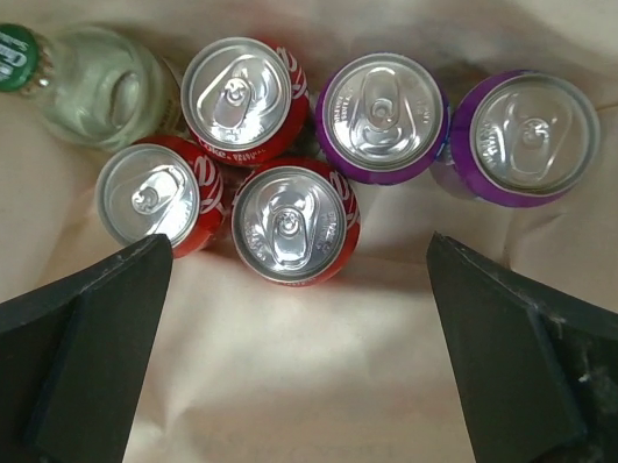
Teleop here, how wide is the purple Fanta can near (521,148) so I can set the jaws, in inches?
2.4 inches.
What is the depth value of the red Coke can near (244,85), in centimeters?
21.5 centimeters.
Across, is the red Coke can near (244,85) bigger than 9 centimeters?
No.
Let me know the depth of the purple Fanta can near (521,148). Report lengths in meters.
0.200 meters.
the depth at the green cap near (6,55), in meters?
0.173 meters.
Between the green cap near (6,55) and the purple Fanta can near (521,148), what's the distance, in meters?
0.214 meters.
